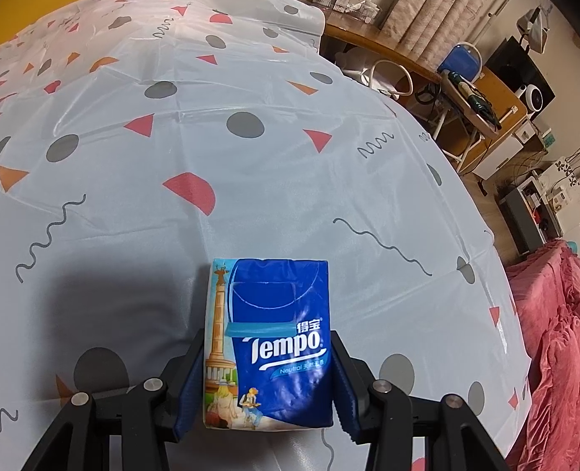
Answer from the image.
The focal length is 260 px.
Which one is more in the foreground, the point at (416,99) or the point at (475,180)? the point at (416,99)
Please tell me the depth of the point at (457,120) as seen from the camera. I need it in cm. 131.0 cm
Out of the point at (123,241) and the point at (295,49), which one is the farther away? the point at (295,49)
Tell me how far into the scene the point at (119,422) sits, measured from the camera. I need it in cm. 5.2 cm
